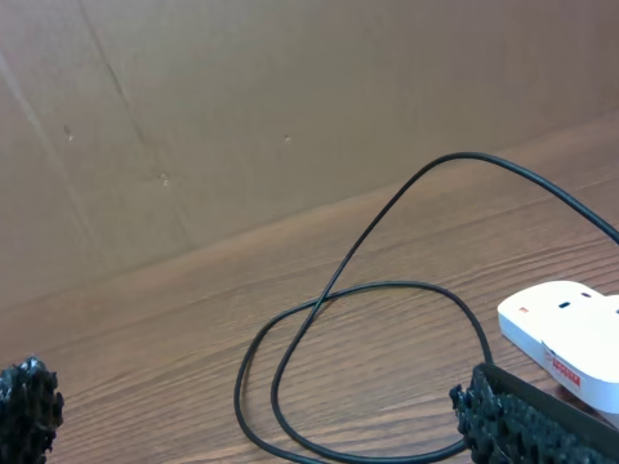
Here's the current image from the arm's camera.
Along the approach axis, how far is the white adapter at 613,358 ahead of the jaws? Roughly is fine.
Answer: 9 centimeters.
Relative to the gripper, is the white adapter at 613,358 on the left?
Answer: No.
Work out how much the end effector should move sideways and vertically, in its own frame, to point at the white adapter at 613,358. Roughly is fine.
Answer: 18 centimeters right, then 8 centimeters down.
